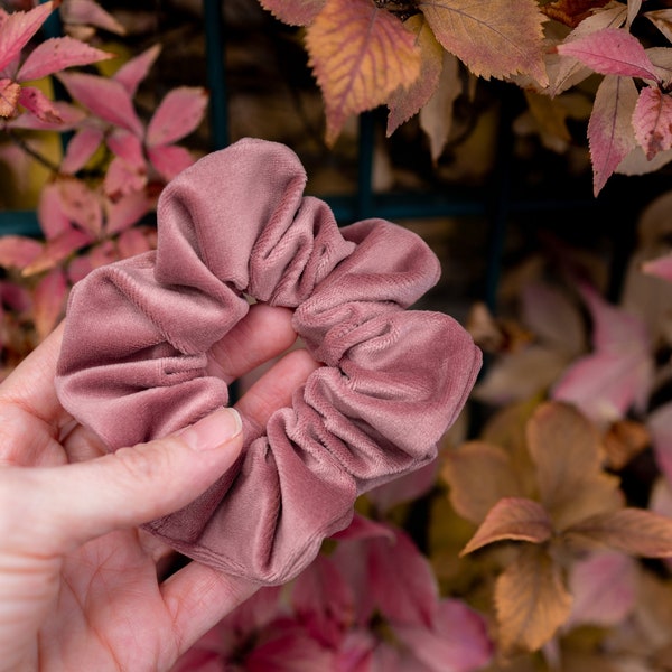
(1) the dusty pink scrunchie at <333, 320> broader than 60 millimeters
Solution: Yep.
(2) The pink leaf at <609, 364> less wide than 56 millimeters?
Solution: Yep.
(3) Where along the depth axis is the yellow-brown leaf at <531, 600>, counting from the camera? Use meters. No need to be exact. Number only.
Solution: 0.35
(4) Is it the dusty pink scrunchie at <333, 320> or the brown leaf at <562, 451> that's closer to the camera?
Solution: dusty pink scrunchie
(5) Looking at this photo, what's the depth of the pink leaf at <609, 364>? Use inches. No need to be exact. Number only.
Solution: 16
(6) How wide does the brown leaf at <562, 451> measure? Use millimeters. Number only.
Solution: 26
